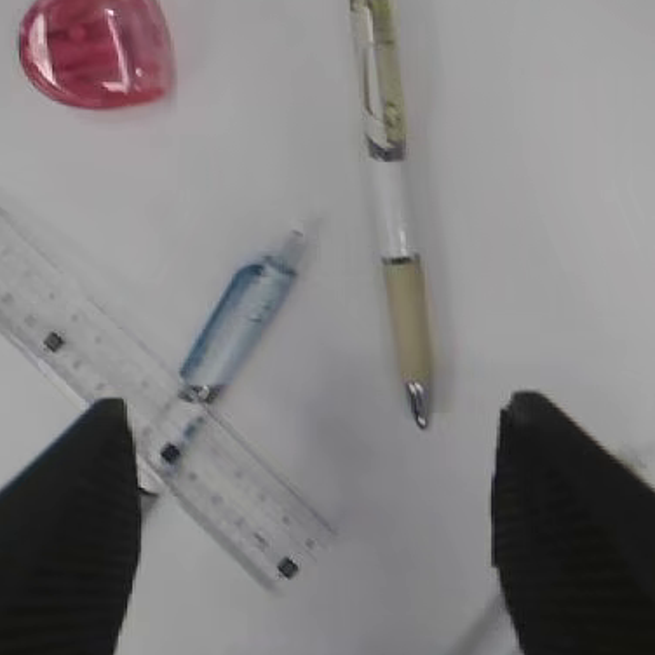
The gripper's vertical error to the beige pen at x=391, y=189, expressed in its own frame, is 2 cm down.
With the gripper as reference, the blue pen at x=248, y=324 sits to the left.
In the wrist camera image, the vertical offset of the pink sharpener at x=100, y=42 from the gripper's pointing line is 2 cm up.
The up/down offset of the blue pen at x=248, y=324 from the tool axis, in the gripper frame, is 6 cm down.
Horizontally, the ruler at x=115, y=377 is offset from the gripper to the left.
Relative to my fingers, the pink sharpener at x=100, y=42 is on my left.
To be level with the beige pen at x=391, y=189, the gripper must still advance 15 cm.
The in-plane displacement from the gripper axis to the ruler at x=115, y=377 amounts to 6 cm left and 8 cm down.
